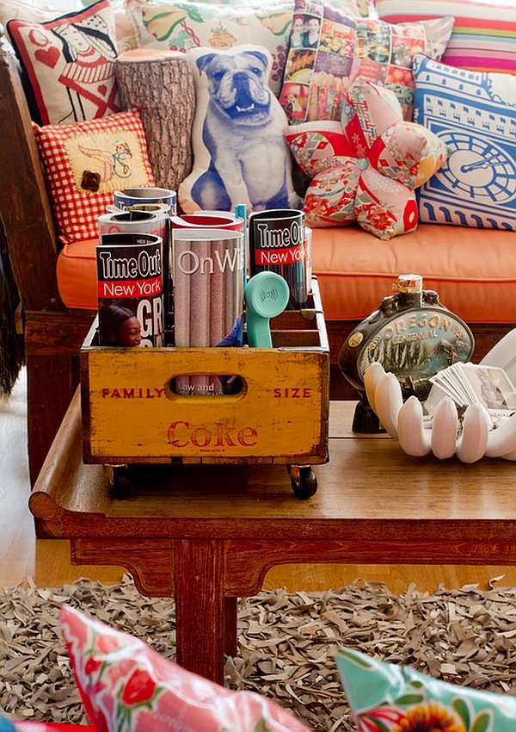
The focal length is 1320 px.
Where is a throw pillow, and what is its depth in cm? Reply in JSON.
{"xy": [236, 135], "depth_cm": 294.7}
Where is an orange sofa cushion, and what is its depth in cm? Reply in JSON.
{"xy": [78, 274], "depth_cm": 267.8}
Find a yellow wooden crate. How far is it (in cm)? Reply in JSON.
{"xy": [211, 418], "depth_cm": 187.3}
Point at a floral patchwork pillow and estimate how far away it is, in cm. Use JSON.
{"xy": [366, 164], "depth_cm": 294.7}
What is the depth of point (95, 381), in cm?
187.1
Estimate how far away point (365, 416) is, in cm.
209.6
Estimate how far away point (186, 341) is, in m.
1.900
